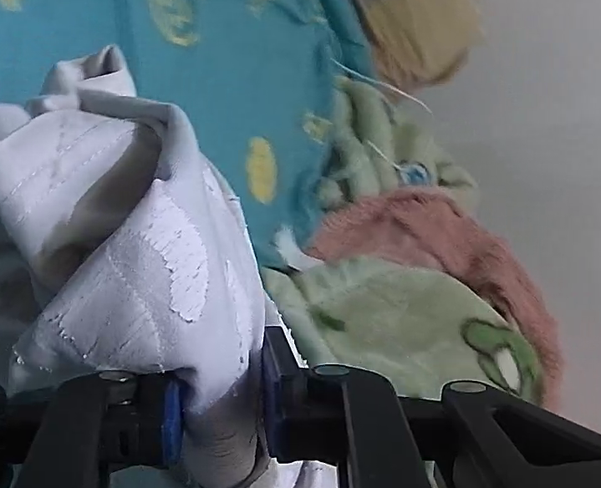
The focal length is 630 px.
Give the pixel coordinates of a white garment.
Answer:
(118, 224)

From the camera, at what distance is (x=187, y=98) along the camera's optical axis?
0.51 metres

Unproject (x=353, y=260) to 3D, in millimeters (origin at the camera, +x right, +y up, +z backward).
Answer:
(58, -18, -674)

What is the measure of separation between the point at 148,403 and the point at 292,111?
2.176ft

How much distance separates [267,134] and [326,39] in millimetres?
288

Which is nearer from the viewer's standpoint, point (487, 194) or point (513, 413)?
point (513, 413)

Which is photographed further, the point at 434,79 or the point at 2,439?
the point at 434,79

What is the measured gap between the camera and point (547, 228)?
1293 millimetres

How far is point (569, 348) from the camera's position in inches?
42.01

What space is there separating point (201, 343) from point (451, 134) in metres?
1.53

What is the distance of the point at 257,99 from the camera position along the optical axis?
64.3 centimetres

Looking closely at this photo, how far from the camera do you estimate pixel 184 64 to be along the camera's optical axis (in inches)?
20.02

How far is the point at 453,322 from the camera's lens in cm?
63.7

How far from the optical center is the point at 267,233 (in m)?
0.64

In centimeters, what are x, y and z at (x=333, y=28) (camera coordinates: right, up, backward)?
(5.8, 34.4, -96.4)

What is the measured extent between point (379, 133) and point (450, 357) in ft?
1.26

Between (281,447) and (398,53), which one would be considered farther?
(398,53)

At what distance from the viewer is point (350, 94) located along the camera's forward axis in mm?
926
